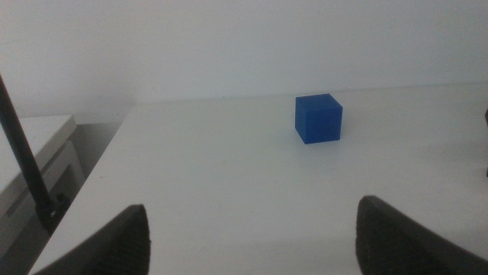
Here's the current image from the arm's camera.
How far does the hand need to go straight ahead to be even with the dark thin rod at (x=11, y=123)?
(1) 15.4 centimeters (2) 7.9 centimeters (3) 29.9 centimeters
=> (3) 29.9 centimeters
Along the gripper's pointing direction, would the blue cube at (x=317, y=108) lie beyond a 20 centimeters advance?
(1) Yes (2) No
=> (1) Yes
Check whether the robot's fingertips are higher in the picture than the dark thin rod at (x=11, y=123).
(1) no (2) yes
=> (1) no
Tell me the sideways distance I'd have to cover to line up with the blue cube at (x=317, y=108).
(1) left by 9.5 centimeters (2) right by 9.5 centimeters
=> (2) right by 9.5 centimeters
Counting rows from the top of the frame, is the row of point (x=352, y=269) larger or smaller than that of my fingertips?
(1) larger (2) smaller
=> (1) larger
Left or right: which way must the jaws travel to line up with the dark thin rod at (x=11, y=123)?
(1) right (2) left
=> (2) left
